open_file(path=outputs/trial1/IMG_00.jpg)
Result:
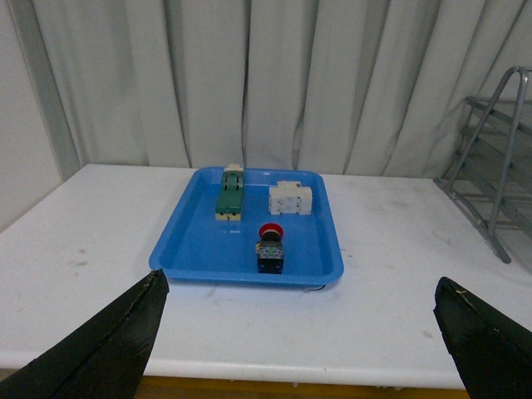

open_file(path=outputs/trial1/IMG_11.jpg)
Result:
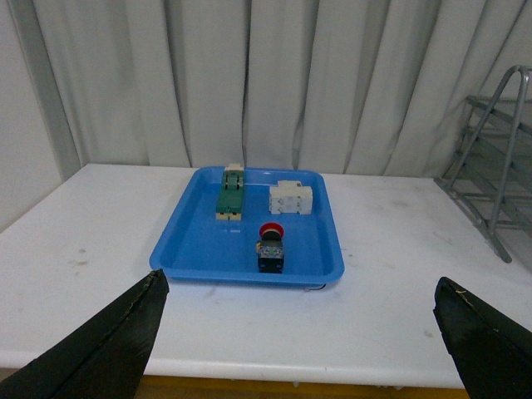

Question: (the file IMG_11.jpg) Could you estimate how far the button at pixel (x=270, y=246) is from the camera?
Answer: 46.6 cm.

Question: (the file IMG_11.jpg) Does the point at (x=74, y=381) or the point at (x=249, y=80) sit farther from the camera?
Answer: The point at (x=249, y=80).

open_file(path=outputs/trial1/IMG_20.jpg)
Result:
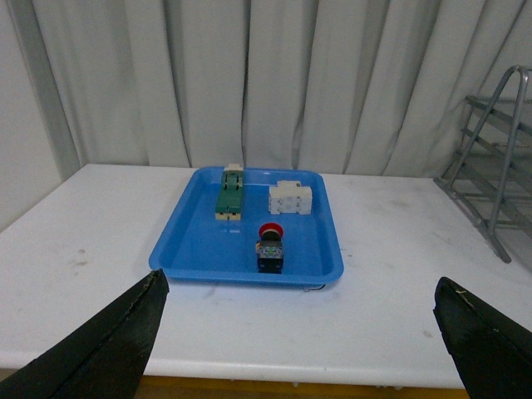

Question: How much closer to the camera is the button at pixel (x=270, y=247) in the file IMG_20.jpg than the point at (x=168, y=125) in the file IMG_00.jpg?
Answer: 21.4 cm.

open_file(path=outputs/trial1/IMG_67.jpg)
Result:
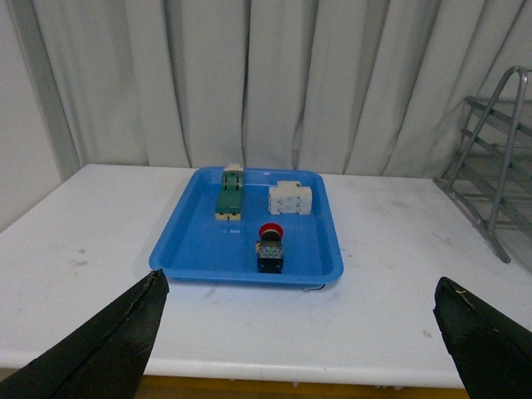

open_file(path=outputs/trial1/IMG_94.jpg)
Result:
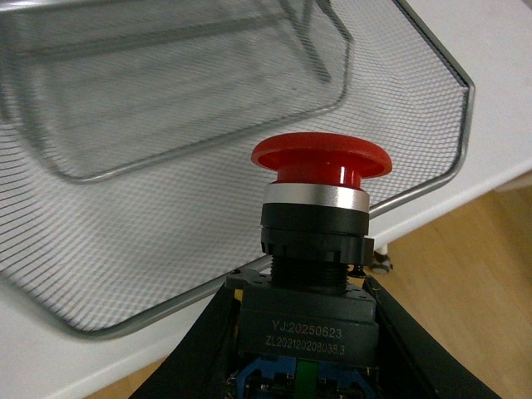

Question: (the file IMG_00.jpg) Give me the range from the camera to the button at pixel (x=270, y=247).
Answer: 46.5 cm.

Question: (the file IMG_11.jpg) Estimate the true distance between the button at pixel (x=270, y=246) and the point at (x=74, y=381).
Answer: 40.9 cm.

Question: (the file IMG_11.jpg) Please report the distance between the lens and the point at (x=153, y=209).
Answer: 60.5 cm.

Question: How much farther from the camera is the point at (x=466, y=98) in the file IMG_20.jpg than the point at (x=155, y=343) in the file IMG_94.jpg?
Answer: 41.5 cm.

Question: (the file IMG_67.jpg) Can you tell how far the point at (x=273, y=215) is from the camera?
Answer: 59.6 cm.

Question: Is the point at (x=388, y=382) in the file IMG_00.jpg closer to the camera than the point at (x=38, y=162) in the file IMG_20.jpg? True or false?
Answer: True.

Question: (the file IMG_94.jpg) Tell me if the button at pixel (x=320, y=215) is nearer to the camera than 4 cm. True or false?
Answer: False.

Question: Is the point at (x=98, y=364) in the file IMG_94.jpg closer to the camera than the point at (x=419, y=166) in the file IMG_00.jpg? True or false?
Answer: True.

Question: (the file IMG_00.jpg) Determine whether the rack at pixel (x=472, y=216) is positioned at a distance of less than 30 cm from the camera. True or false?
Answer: False.

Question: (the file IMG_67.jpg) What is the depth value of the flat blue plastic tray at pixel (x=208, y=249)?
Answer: 50.9 cm.

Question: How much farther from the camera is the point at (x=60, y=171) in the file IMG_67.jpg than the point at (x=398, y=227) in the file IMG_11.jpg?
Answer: 10.0 cm.

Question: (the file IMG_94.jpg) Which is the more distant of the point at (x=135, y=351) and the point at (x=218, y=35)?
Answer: The point at (x=218, y=35).

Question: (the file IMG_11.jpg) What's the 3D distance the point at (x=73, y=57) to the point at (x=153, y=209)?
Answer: 32.2 cm.

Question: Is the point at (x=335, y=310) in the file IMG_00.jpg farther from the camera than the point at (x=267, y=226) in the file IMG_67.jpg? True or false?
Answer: False.

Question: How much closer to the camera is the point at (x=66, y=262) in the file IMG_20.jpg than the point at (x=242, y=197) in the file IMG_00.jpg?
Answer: 10.9 cm.

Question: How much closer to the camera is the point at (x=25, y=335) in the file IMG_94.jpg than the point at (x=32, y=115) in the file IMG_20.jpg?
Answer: 38.8 cm.

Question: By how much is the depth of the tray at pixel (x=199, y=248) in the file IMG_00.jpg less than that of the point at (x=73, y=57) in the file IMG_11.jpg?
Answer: 10.0 cm.

